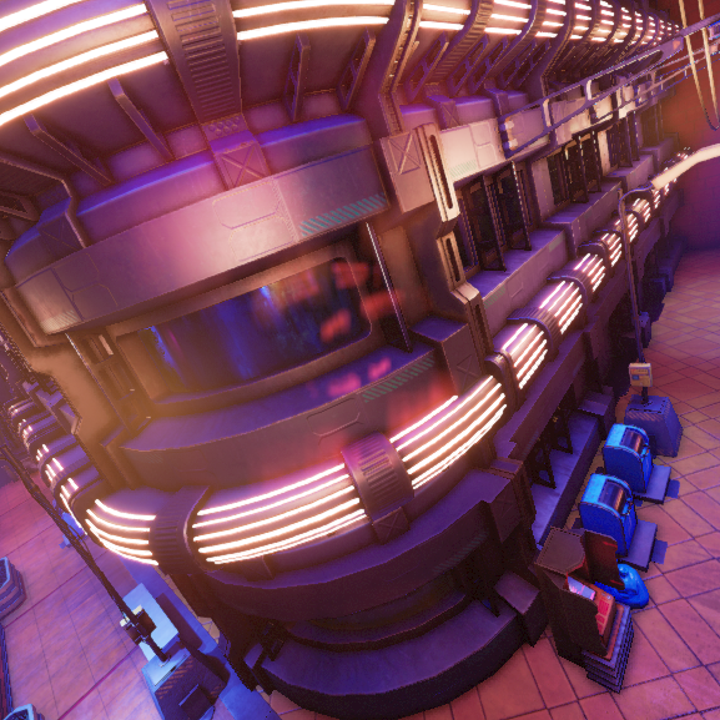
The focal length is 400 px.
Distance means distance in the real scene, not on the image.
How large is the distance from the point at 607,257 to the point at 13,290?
9893 mm

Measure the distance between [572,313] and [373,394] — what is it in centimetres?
447

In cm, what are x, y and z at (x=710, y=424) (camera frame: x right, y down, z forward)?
(812, 149, 927)

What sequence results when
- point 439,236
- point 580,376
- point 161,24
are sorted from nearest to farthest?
point 161,24, point 439,236, point 580,376

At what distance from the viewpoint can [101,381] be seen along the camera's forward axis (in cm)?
517

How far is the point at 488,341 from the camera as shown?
204 inches

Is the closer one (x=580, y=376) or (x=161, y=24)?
(x=161, y=24)

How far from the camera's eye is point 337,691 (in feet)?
20.6

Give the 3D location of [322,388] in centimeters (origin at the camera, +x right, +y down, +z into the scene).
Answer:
(-44, 33, 466)

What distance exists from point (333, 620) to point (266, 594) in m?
1.79

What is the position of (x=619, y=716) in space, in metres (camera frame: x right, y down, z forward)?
(3.45, 4.74, 5.42)

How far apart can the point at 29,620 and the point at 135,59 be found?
582 inches

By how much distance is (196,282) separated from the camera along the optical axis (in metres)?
3.88

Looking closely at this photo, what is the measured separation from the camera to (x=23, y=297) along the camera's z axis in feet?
15.5

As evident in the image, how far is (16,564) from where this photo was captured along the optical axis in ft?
47.1

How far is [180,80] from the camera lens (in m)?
3.34

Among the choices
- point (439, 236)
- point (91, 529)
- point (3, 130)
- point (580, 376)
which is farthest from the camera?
point (580, 376)

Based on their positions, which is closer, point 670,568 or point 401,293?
point 401,293

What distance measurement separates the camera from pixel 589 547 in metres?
5.96

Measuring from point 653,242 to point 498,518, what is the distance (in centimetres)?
1385

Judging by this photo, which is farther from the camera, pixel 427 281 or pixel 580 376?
pixel 580 376

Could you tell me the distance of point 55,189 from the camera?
3.99 metres

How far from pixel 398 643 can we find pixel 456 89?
28.4 ft
